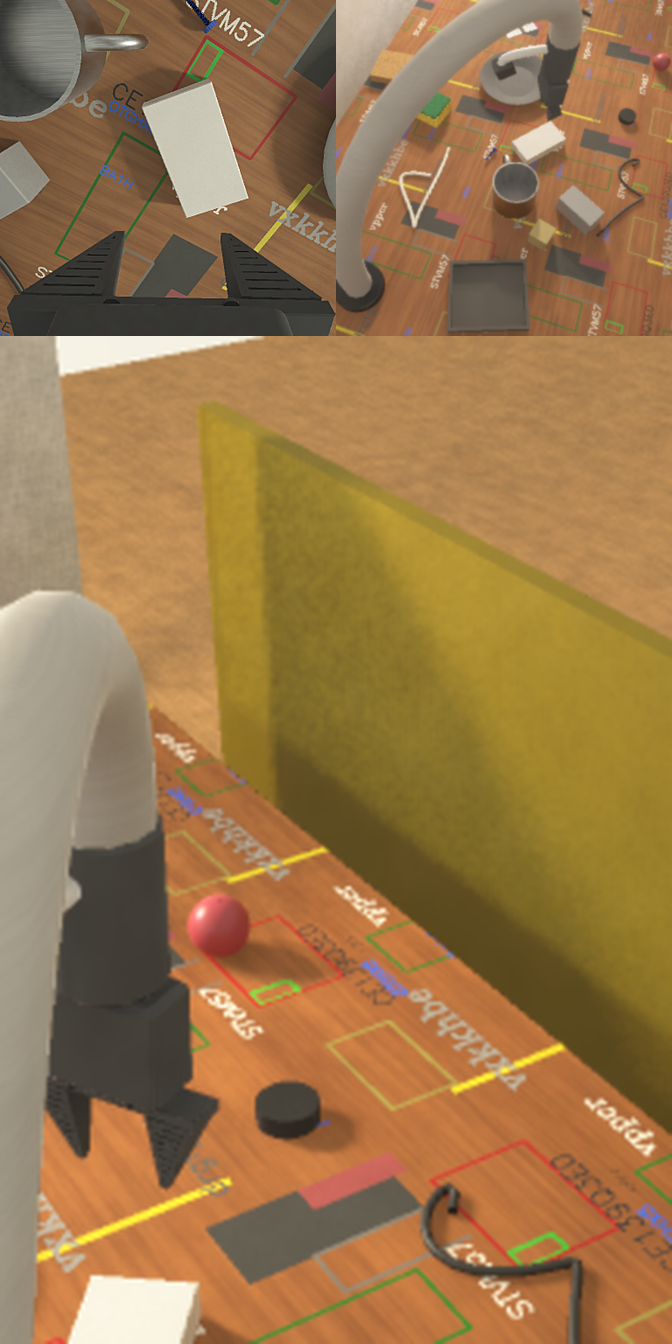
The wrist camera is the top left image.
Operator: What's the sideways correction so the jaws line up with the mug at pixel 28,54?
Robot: left by 11.6 centimetres
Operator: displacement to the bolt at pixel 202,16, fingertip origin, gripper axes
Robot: right by 2.1 centimetres; up by 9.0 centimetres; forward by 14.9 centimetres
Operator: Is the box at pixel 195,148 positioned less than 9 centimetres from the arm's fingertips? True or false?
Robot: false
